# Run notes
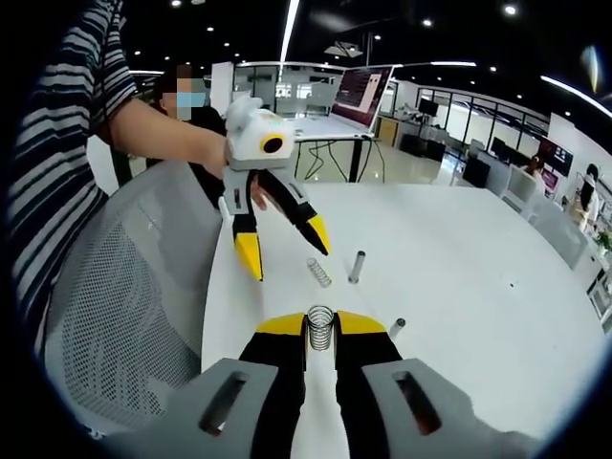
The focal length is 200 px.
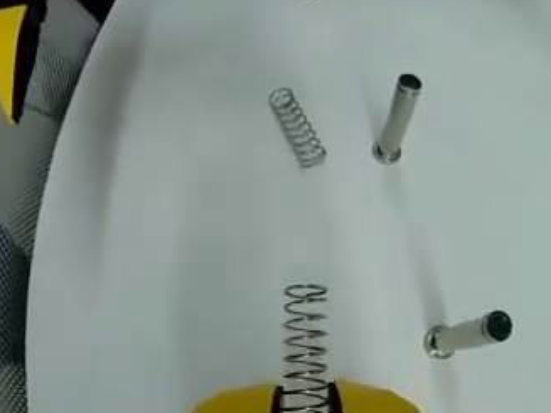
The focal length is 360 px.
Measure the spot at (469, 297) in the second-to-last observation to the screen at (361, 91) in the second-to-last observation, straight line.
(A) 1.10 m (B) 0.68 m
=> B
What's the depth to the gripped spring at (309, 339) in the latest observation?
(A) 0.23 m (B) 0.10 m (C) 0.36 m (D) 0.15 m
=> D
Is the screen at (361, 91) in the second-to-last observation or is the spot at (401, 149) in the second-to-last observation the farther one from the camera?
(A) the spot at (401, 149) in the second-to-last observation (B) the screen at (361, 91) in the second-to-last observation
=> A
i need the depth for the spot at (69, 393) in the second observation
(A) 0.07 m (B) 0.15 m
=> B
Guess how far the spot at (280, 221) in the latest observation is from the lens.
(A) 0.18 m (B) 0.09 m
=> A
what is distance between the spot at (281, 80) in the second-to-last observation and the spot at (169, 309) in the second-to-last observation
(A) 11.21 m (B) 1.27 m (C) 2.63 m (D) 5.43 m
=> D
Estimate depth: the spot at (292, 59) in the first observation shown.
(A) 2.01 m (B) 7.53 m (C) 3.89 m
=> C
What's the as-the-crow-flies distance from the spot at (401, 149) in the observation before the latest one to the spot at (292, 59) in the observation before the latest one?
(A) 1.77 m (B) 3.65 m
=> B
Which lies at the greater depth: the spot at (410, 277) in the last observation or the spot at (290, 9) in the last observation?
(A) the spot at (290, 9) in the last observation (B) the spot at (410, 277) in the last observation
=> A
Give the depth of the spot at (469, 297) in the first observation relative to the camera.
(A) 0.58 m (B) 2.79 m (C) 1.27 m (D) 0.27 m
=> D
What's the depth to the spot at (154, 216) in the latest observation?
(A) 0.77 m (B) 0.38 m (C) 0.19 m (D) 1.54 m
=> C
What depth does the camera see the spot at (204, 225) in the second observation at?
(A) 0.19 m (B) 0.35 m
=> A
